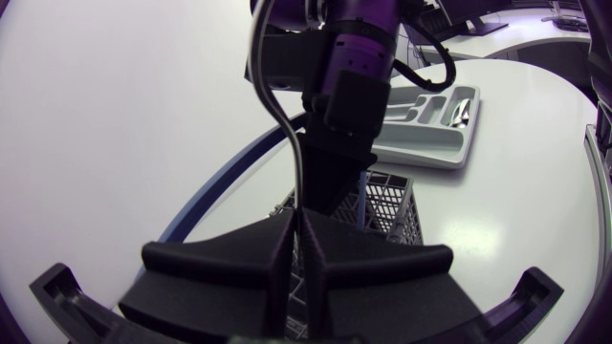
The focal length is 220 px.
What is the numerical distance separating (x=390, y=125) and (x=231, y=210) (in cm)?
47.2

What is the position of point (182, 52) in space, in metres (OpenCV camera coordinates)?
(-0.376, -0.341, 0.580)

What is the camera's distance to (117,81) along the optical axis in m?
0.462

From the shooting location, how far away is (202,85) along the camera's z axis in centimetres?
63.4

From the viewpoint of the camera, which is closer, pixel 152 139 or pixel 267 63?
pixel 267 63

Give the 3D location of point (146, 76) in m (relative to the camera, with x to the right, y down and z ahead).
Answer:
(-0.465, -0.245, 0.521)

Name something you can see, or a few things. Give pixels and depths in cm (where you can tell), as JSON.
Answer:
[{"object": "mesh", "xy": [388, 195]}, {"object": "organizer", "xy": [426, 109], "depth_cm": 40.6}]

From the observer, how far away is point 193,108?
624 millimetres

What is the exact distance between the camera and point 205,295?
37mm

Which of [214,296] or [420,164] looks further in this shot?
[420,164]

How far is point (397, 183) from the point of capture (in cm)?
18.6

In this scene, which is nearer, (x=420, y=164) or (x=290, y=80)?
(x=290, y=80)

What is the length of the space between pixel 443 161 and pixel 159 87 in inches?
29.05

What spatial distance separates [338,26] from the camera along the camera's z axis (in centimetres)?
12.8

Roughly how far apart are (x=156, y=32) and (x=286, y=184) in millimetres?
650

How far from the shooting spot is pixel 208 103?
652 millimetres

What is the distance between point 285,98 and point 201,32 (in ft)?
1.352

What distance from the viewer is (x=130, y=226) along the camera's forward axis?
50.3cm
